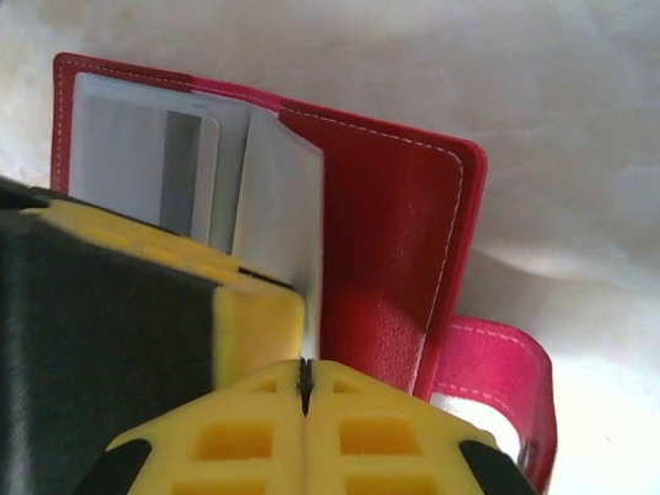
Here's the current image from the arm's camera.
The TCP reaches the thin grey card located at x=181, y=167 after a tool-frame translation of 2 inches to the left, 0 inches up and 3 inches forward.
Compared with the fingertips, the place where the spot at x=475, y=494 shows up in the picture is lower.
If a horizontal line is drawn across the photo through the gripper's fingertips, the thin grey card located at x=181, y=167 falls above it.
